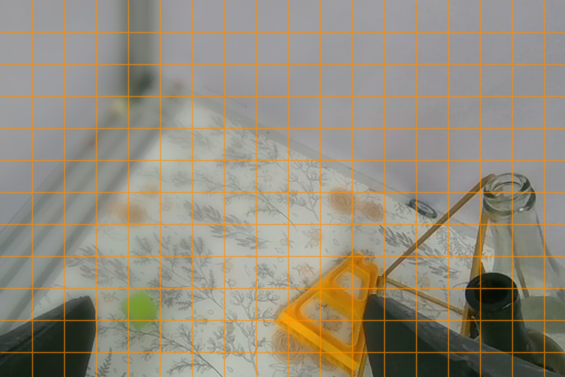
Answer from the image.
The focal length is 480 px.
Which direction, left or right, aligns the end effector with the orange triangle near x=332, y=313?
right

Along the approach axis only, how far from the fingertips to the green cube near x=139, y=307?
around 6.8 inches

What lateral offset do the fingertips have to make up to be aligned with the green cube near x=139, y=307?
3.6 inches to the left

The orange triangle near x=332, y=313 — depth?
around 20.7 inches

